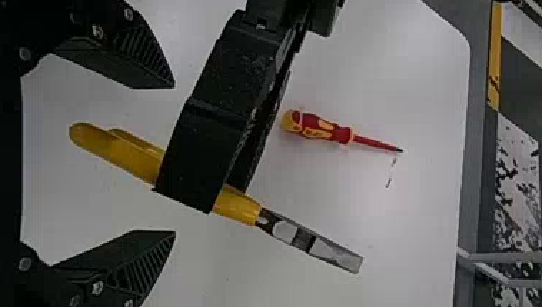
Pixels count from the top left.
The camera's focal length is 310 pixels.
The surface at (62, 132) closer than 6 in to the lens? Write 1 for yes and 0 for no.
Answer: 0
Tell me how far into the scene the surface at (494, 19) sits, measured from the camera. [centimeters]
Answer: 241.5 cm, roughly.
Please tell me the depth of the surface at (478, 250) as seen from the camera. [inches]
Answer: The depth is 59.3 in.
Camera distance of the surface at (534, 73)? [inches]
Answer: 93.8 in.
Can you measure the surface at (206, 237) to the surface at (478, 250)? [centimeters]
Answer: Looks like 167.3 cm.
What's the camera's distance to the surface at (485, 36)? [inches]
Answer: About 89.7 in from the camera.
